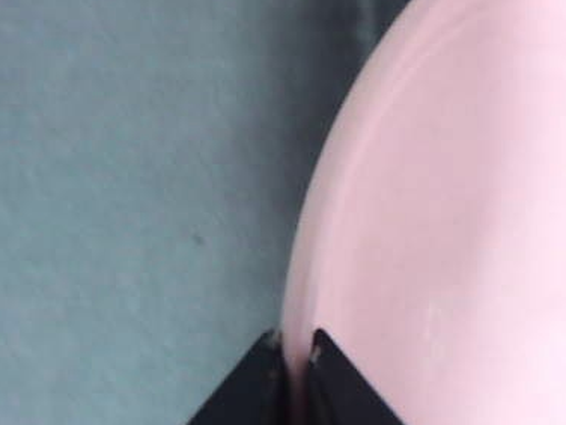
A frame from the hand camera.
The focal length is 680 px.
The depth of the surface at 103,306 is 14.4 inches.
The range from the camera to the surface at 520,332 is 7.5 inches.
In this photo, of the surface at 524,330 and the surface at 339,214, the one closer to the camera is the surface at 339,214.
Out of the surface at 396,154 and the surface at 235,18, closest to the camera is the surface at 396,154.
The surface at 339,214 and the surface at 429,383 sit about 2.1 inches from each other.
In this image, the depth of the surface at 429,383 is roughly 6.9 inches.
